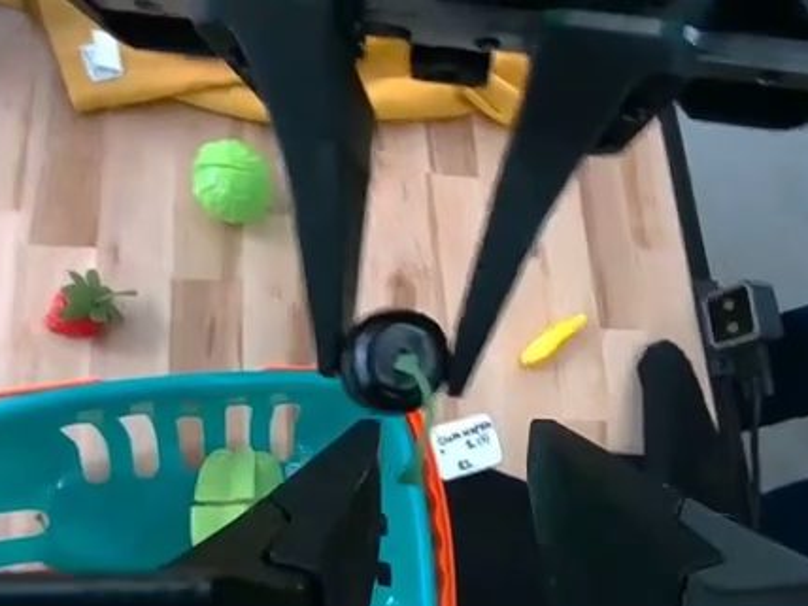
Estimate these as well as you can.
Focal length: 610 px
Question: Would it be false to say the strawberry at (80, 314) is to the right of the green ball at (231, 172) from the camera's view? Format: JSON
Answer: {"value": "yes"}

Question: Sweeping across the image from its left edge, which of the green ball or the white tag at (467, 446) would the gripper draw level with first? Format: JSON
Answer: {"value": "the green ball"}

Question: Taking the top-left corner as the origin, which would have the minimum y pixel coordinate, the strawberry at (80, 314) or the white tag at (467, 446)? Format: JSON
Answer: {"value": "the strawberry"}

